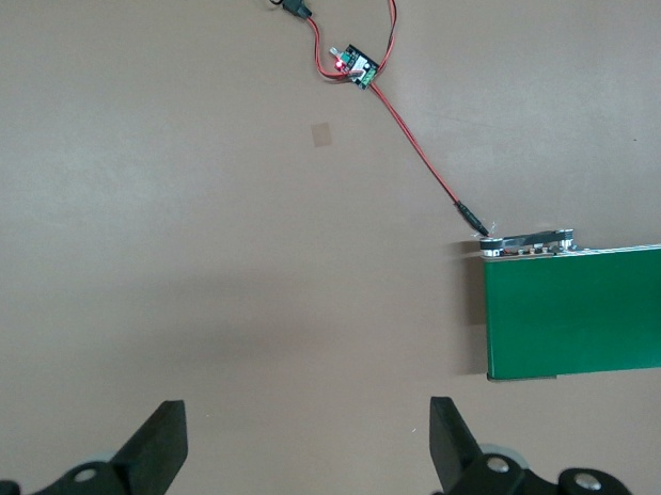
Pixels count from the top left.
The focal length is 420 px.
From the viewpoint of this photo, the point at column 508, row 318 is 0.494 m away.
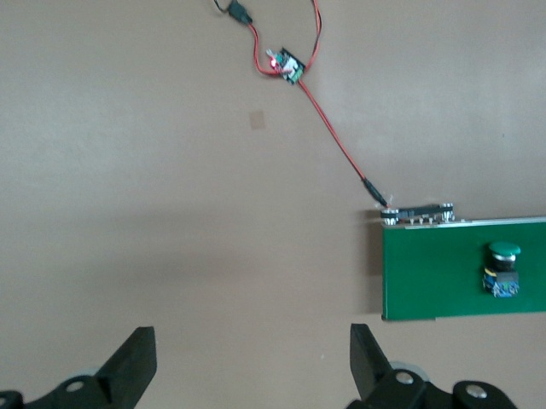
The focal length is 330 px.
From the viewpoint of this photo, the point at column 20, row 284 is 0.587 m away.
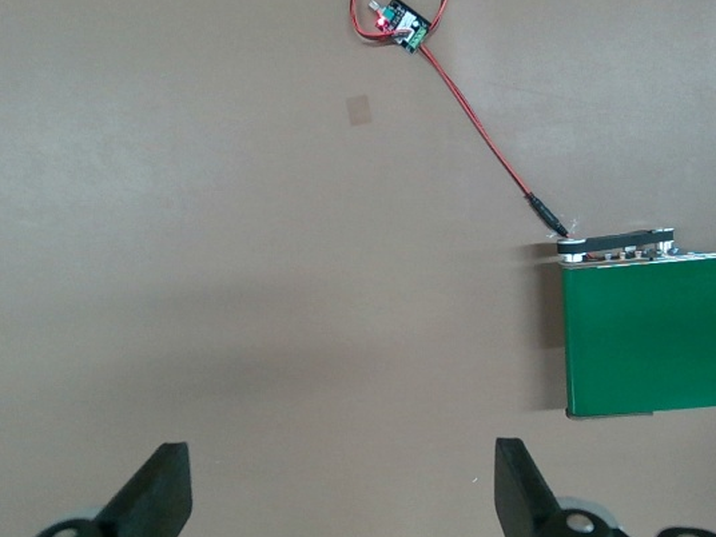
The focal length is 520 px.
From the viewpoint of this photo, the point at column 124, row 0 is 0.547 m away.
